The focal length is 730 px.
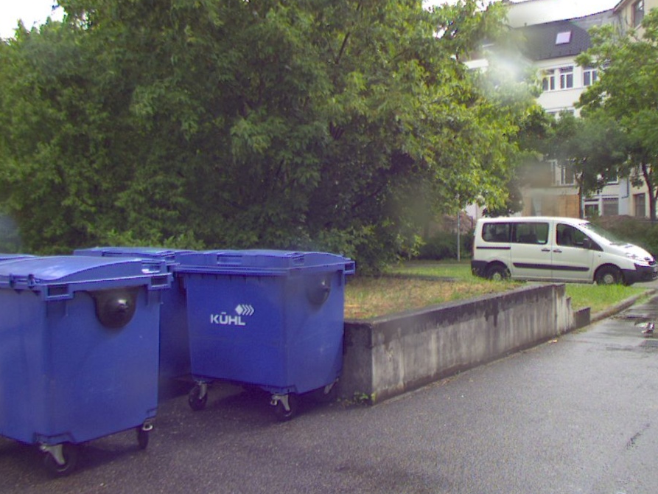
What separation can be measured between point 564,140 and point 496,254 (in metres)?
16.6

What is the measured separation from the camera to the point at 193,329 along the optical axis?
6.22 metres

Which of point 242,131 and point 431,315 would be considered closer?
point 431,315

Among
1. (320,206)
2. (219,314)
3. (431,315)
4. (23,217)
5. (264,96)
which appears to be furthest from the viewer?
(320,206)

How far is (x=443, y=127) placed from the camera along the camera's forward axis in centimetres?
1100

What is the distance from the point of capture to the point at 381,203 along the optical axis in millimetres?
11948

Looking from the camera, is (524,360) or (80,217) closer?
(524,360)

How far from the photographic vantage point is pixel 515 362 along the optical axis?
8.61m

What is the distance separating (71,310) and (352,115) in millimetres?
6311

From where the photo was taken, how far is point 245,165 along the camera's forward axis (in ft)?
36.2

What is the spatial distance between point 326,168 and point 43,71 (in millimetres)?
4379

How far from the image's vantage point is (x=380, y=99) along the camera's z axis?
964 cm

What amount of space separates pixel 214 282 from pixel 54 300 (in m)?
1.81

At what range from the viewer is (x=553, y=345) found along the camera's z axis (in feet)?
32.7

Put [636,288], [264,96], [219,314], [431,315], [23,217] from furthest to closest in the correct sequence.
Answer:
[636,288]
[23,217]
[264,96]
[431,315]
[219,314]

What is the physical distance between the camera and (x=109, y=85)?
10574 millimetres

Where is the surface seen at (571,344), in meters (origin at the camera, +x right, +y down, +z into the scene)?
(3.32, 1.29, 10.07)

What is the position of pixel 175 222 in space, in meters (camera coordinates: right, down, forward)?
(-2.19, -0.34, 10.39)

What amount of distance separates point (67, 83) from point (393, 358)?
20.4 ft

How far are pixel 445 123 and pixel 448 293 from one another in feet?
9.54

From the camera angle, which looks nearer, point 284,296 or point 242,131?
point 284,296

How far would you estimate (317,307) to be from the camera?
5.96 meters

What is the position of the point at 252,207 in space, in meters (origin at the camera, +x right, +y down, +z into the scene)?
(-1.12, -0.55, 10.62)
